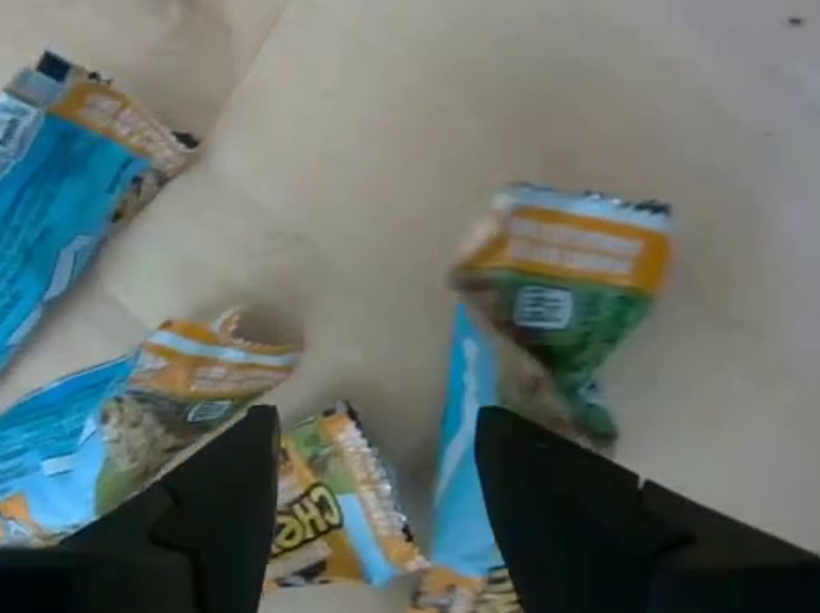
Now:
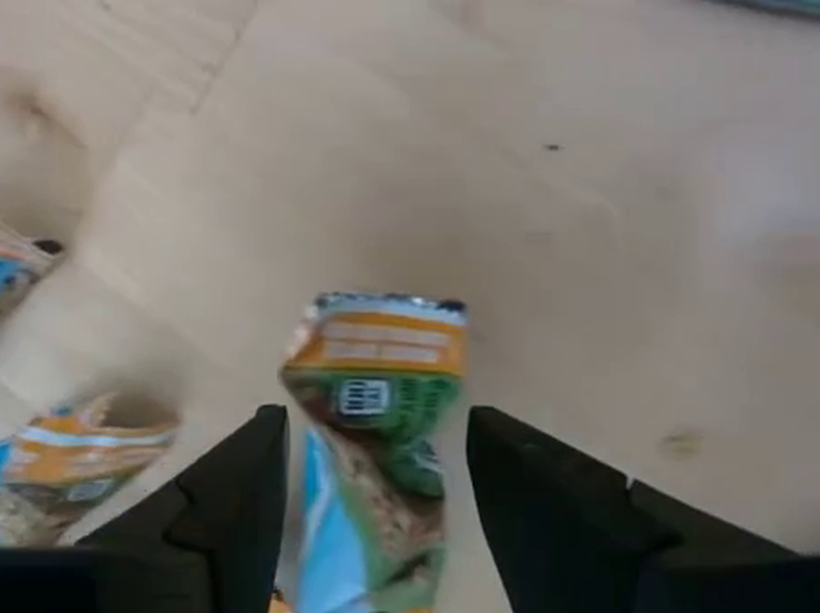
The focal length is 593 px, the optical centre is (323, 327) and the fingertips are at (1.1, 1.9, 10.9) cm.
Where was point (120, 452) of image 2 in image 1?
[245, 371]
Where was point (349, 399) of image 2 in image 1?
[524, 309]
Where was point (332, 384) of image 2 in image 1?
[509, 289]
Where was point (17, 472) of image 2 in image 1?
[144, 379]
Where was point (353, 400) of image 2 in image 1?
[530, 310]
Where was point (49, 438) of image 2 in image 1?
[180, 344]
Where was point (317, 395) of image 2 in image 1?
[492, 300]
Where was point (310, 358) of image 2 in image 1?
[490, 258]
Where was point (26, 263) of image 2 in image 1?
[157, 160]
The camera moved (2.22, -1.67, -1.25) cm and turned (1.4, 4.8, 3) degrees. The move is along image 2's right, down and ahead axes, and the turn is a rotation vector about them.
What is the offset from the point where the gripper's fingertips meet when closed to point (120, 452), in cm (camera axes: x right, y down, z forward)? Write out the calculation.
In image 1: (245, 371)
Lens distortion: small
Corrected for the turn = (245, 371) rotated by (-1.4, -4.8, -3) degrees = (196, 392)
Disparity in x = 196 − 120 = 76 px
Pixels from centre = 196 − 323 = -127 px
Depth = (focal length × move right − pixels from centre × move ahead) ÷ disparity = (593 × 2.22 − (-127) × (-1.25)) ÷ 76 = (1316.46 − 158.75) ÷ 76 = 1157.71 ÷ 76 = 15.2 cm
Right of the camera = (x − centre x) × depth ÷ focal length = (120 − 323) × 15.2 ÷ 593 = -5.2 cm
Down from the camera = (y − centre y) × depth ÷ focal length = (452 − 327) × 15.2 ÷ 593 = 3.2 cm
Offset = (right, down, depth) − fingertips = (-5.2, 3.2, 15.2) − (1.1, 1.9, 10.9) = (-6.3, 1.3, 4.3) cm
Between the fingers? no
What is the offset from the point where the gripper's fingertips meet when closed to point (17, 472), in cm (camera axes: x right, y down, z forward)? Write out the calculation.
In image 1: (144, 379)
Lens distortion: small
Corrected for the turn = (144, 379) rotated by (-1.4, -4.8, -3) degrees = (91, 406)
Disparity in x = 91 − 17 = 74 px
Pixels from centre = 91 − 323 = -232 px
Depth = (focal length × move right − pixels from centre × move ahead) ÷ disparity = (593 × 2.22 − (-232) × (-1.25)) ÷ 74 = (1316.46 − 290) ÷ 74 = 1026.46 ÷ 74 = 13.9 cm
Right of the camera = (x − centre x) × depth ÷ focal length = (17 − 323) × 13.9 ÷ 593 = -7.2 cm
Down from the camera = (y − centre y) × depth ÷ focal length = (472 − 327) × 13.9 ÷ 593 = 3.4 cm
Offset = (right, down, depth) − fingertips = (-7.2, 3.4, 13.9) − (1.1, 1.9, 10.9) = (-8.3, 1.5, 3.0) cm
Between the fingers? no
